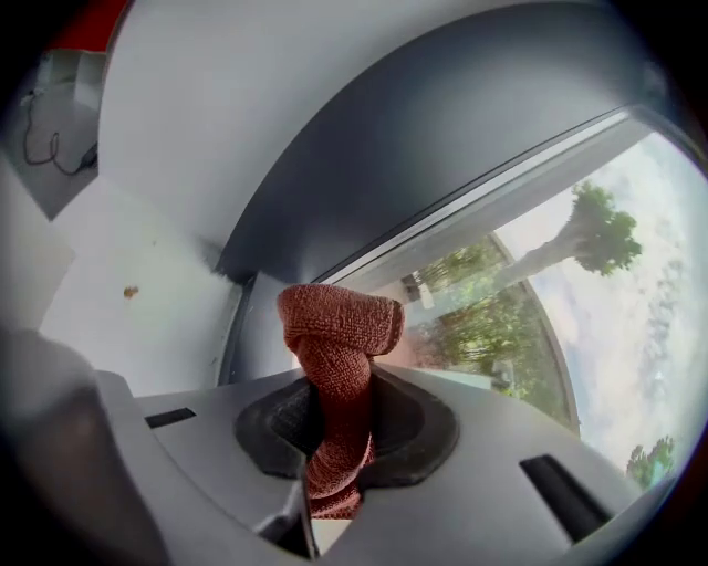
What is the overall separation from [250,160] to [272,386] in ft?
0.616

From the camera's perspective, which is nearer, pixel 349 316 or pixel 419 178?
pixel 349 316

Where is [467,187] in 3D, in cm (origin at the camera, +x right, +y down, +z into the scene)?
(10.4, -8.2, 12.2)

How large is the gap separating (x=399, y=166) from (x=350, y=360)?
14.3 cm

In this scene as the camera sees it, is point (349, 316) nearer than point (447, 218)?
Yes

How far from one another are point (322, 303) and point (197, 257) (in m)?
0.223

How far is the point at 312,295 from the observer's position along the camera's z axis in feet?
0.291

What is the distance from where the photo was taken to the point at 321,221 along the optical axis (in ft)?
0.516

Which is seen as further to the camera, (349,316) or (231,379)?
(231,379)

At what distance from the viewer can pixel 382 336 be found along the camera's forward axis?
0.273 feet

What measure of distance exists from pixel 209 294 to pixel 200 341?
61 millimetres

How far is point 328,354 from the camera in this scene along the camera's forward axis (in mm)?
77

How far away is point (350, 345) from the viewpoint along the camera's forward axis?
8.0cm

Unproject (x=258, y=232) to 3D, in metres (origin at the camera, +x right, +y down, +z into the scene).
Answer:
(-0.099, -0.049, 0.161)

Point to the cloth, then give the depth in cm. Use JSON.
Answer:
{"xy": [339, 333], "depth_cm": 8.1}

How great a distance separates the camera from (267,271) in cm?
20.1

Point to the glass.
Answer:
(497,297)

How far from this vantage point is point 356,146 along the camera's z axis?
0.108 m

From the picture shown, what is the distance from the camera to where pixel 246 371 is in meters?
0.140
